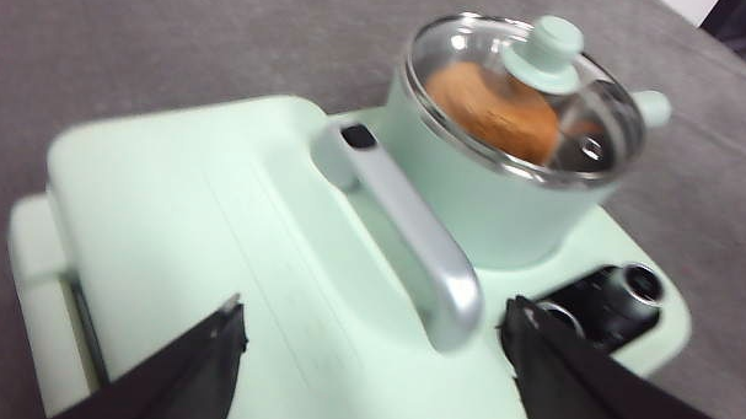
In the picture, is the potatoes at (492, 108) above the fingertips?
yes

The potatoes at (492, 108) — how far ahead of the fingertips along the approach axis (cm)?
approx. 22.9 centimeters

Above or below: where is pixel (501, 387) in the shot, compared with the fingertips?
below

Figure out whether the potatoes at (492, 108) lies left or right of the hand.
right

